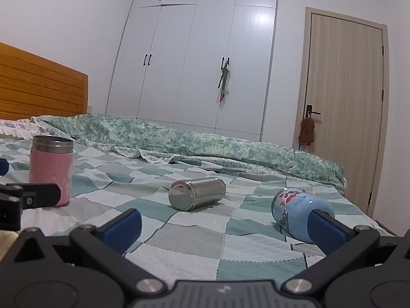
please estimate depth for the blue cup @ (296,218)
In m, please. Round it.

approximately 0.39 meters

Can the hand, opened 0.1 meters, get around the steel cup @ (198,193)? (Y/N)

Y

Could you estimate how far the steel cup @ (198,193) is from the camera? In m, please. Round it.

approximately 0.51 meters

